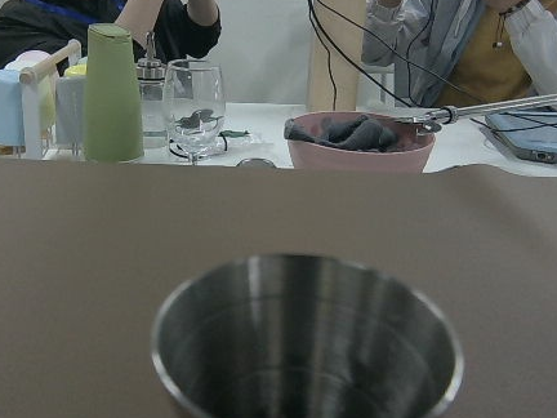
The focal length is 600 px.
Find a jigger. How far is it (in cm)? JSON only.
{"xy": [302, 365], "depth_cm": 21.3}
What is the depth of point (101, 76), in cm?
66.3
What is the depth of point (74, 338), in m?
0.357
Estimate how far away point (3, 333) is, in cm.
36.1
